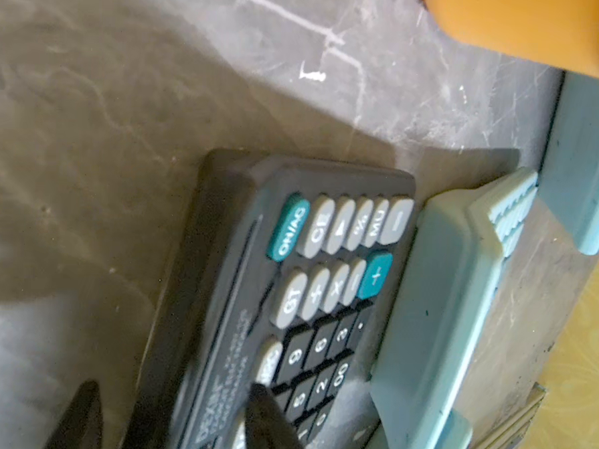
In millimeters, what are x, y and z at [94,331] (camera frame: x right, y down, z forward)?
(-57, 28, 119)

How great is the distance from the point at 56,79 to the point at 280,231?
0.210ft

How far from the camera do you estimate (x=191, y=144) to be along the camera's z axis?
4.64 inches

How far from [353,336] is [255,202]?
0.105 m

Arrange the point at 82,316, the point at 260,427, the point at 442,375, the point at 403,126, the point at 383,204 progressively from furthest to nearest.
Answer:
the point at 442,375 > the point at 403,126 > the point at 383,204 > the point at 82,316 > the point at 260,427

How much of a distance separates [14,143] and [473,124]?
0.725 ft

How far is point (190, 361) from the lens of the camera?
114 mm

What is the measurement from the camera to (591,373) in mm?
773

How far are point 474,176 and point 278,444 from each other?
0.224 m

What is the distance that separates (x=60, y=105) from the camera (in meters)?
0.085

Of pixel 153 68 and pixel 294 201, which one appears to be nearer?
pixel 153 68

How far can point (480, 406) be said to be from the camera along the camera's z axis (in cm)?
53.5

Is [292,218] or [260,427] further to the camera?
[292,218]

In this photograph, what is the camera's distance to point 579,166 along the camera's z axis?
0.314 metres

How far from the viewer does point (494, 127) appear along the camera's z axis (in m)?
0.268

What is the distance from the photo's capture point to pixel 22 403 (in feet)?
0.364

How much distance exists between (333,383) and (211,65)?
0.450 feet

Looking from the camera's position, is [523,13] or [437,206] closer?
[523,13]

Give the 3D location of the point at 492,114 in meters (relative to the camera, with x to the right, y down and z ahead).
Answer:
(0.093, -0.055, 0.261)

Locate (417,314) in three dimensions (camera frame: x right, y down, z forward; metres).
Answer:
(0.050, 0.037, 0.243)

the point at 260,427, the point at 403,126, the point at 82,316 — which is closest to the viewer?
the point at 260,427

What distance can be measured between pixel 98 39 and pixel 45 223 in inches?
1.64

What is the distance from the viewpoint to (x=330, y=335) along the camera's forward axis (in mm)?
176
